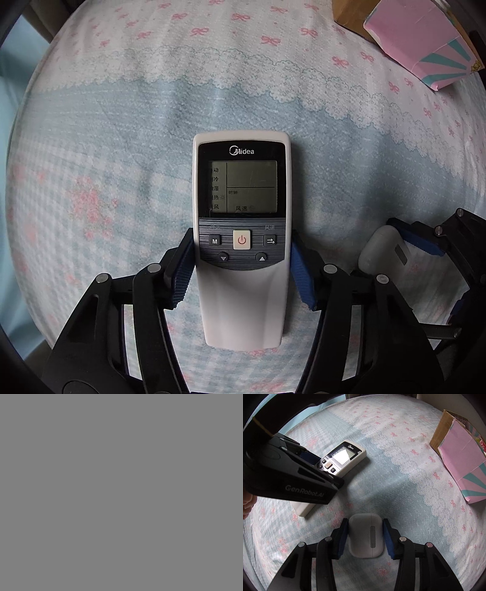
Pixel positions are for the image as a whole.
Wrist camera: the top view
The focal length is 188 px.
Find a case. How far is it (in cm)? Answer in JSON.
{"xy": [380, 258], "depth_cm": 10.1}
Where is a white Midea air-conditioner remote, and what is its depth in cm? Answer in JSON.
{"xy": [242, 240], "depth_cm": 10.1}
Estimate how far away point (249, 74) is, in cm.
11.6
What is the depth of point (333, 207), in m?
0.115
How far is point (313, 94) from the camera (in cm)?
11.6
